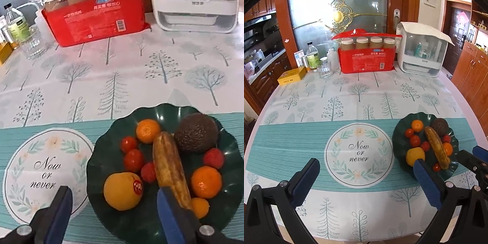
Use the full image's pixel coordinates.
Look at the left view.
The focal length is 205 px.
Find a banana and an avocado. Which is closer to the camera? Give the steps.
Banana: at (171, 168), depth ≈ 24.3 cm
Avocado: at (196, 131), depth ≈ 27.9 cm
Depths: 24.3 < 27.9
Closer: banana
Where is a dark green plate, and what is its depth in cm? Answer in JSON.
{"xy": [101, 155], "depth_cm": 33.2}
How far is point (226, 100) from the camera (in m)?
0.362
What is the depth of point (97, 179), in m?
0.309
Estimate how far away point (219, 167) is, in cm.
26.8
